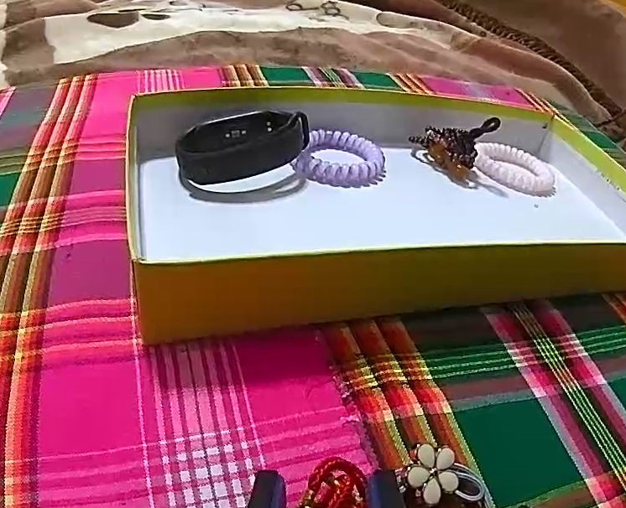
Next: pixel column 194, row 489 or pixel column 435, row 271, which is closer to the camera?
Pixel column 194, row 489
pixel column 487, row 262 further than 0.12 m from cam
Yes
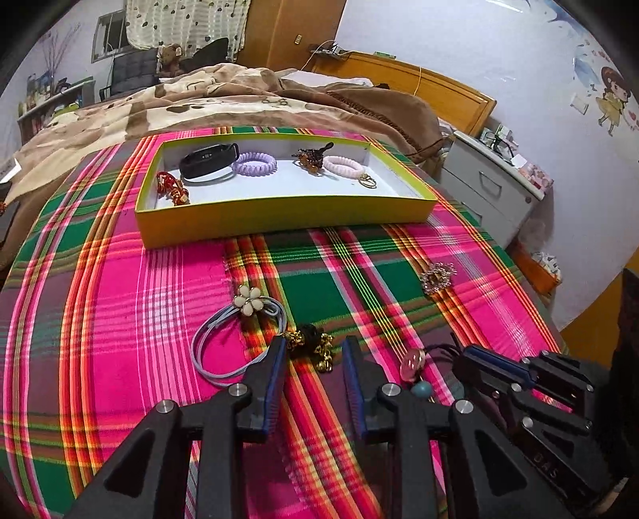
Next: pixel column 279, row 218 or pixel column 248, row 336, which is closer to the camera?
Pixel column 248, row 336
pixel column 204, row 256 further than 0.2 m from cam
No
